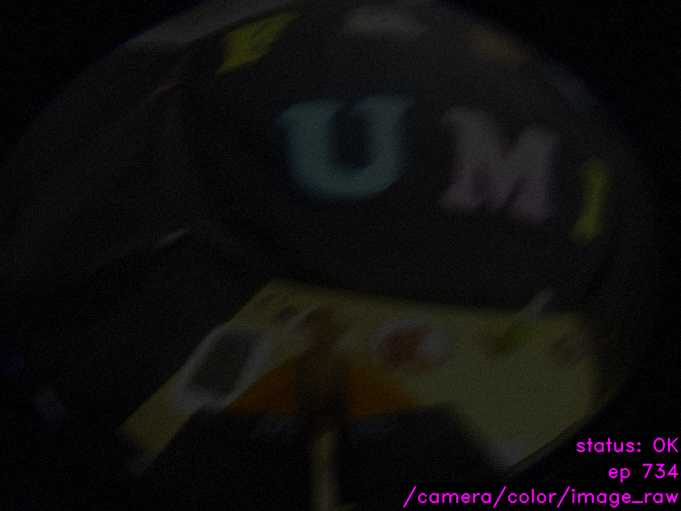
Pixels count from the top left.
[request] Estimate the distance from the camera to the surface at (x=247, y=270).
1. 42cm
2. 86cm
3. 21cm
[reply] 2. 86cm
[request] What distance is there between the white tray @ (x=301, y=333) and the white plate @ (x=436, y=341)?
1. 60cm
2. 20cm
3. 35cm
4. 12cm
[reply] 3. 35cm
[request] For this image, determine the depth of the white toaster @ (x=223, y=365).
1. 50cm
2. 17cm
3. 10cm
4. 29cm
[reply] 4. 29cm
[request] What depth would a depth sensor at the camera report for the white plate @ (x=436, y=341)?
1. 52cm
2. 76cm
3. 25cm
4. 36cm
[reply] 1. 52cm
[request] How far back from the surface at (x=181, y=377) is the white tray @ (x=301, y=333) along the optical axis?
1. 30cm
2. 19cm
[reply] 1. 30cm
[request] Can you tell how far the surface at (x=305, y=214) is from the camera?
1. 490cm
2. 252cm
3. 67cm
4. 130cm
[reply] 3. 67cm
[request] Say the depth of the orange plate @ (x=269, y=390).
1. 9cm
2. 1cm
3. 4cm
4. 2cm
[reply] 1. 9cm
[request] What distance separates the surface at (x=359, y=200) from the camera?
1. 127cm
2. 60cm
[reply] 2. 60cm
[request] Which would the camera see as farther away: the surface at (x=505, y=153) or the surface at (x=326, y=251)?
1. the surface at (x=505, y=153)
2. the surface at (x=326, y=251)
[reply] 2. the surface at (x=326, y=251)
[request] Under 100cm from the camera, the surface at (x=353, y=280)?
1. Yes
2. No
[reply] 1. Yes
